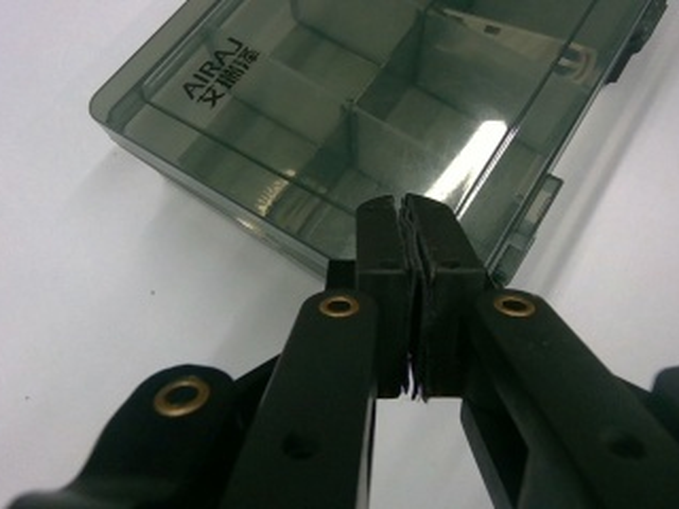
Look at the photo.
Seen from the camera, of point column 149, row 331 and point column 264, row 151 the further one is point column 149, row 331.
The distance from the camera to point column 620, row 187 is 7.2 in.
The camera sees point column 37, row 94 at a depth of 8.2 in.
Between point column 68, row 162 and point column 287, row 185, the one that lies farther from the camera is point column 68, row 162.
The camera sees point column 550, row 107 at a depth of 5.8 in.
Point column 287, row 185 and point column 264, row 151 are 0.5 in apart.
